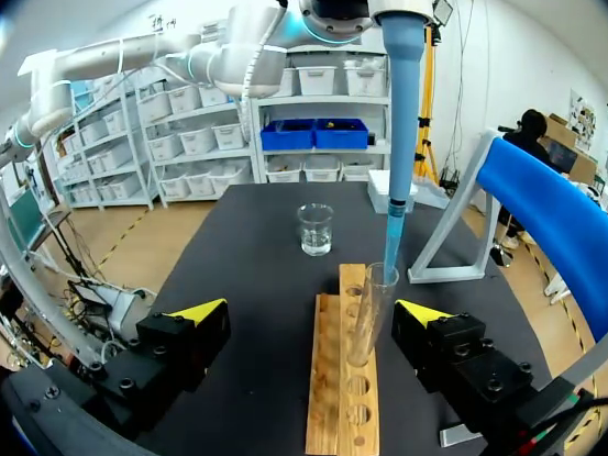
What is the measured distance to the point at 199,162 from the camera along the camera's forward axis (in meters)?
2.264

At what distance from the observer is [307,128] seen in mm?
1949

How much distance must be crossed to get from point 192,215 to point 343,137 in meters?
1.546

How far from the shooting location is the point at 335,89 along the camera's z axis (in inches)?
65.27

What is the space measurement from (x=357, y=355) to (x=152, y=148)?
2.425 metres

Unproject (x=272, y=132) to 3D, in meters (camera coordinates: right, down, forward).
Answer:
(-0.250, -0.735, 1.674)

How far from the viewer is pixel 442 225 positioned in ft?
1.012

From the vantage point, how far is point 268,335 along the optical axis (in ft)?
1.024

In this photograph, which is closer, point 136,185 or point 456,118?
point 456,118

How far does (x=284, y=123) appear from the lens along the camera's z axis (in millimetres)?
2070

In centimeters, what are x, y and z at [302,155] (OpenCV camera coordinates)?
(-1.3, -68.5, 212.0)

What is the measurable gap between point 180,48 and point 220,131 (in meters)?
1.527

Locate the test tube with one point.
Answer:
(368,315)

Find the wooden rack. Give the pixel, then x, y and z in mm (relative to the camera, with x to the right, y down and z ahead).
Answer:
(340, 404), at (30, 158, 160)

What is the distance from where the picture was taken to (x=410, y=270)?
0.379 m

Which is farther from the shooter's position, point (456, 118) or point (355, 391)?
point (456, 118)

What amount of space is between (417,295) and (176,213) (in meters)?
2.332

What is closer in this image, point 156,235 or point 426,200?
point 426,200

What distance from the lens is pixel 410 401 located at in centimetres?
20.7
